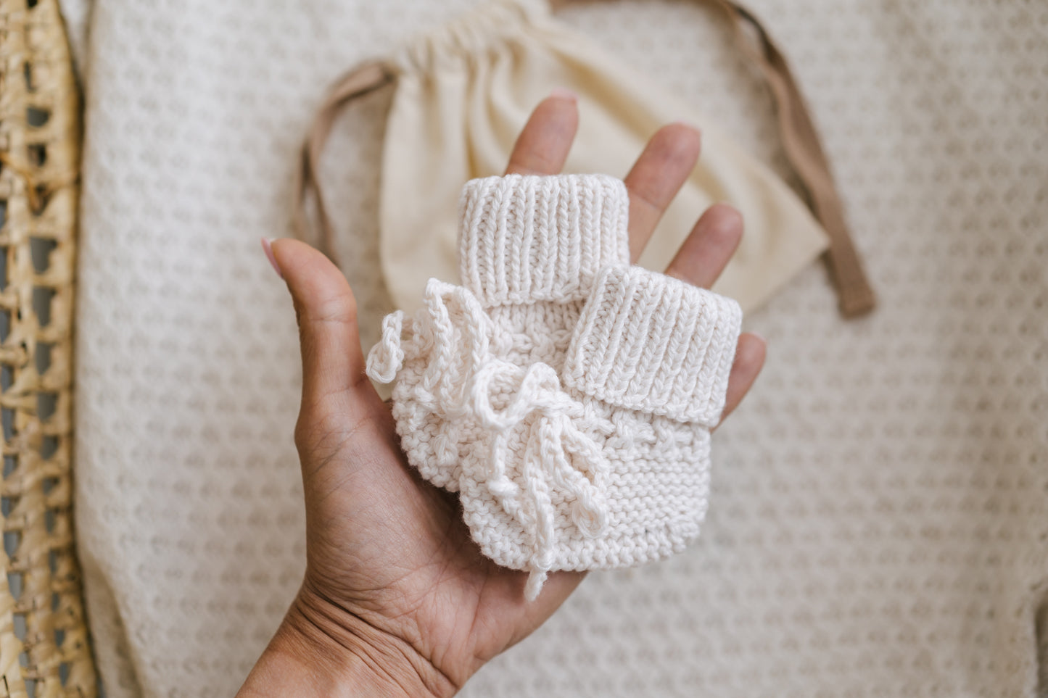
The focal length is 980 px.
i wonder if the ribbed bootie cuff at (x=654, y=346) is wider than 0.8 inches Yes.
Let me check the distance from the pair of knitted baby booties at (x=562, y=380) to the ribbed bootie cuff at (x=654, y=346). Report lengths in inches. 1.0
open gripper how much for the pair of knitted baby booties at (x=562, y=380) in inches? 3.7
